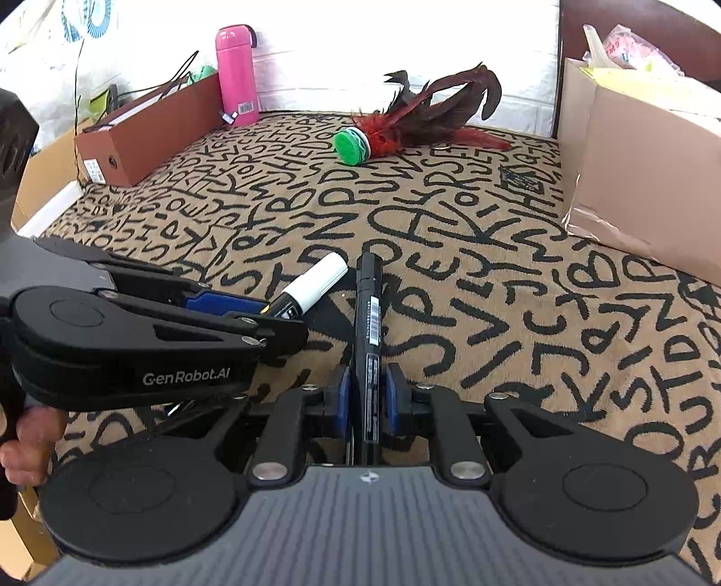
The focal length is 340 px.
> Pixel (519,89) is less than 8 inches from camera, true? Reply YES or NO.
NO.
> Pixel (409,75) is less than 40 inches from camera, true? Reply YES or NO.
YES.
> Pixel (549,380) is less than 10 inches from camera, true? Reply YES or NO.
YES.
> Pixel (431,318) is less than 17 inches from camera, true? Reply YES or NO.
YES.
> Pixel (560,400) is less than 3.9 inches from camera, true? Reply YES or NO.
NO.
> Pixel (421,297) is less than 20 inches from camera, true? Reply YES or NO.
YES.
